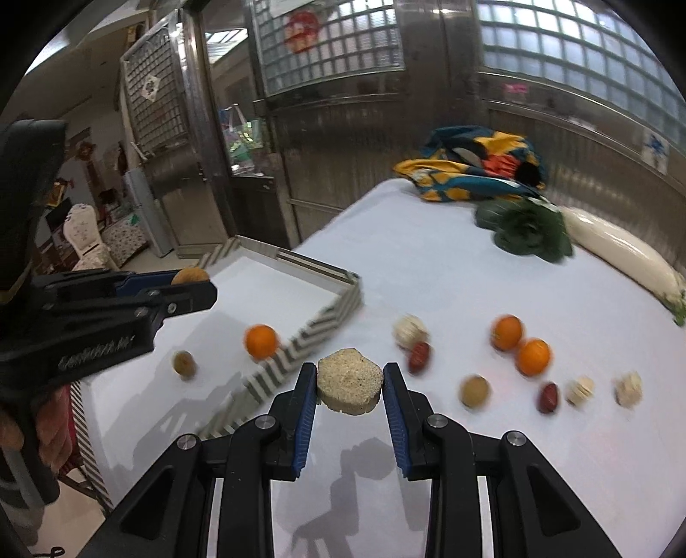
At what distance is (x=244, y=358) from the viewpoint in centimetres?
24.0

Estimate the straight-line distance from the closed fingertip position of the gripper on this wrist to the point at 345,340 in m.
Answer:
0.118

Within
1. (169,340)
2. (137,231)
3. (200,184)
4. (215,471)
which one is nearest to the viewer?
(215,471)

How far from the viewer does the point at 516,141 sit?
39.3cm

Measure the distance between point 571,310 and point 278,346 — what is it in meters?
0.333

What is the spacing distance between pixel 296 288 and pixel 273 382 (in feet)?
0.444

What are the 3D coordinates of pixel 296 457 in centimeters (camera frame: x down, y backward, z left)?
(4.6, -7.0, 1.5)

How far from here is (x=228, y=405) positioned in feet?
0.547

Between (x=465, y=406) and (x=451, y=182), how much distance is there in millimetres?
397

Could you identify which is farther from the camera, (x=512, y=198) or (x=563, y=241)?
(x=512, y=198)

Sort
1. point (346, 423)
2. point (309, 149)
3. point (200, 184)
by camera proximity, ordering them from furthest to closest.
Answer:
1. point (200, 184)
2. point (309, 149)
3. point (346, 423)

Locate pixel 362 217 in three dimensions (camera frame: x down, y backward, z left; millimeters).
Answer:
(-150, -436, -30)

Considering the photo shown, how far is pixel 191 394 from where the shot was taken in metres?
0.213

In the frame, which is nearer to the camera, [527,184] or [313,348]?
[313,348]

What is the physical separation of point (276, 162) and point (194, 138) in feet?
2.809

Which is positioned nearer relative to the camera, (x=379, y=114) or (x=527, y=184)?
(x=527, y=184)

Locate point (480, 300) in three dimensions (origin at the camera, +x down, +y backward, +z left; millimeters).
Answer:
(-5, -262, -148)

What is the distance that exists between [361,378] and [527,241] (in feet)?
1.183

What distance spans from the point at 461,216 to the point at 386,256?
0.605 ft

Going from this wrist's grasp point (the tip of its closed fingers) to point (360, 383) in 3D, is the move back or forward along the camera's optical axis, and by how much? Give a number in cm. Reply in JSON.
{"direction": "back", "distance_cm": 1.9}

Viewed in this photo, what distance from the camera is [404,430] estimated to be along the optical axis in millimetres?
77

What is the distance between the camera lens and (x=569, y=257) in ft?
0.981

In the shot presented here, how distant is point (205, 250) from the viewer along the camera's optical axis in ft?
6.653

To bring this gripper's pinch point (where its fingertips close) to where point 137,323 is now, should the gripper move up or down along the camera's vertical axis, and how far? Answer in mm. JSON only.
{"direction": "up", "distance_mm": 29}

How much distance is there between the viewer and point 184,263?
2.083 metres

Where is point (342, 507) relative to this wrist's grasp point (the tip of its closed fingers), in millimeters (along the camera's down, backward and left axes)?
(98, -9, 3)

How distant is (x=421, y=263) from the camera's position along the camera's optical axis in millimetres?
321
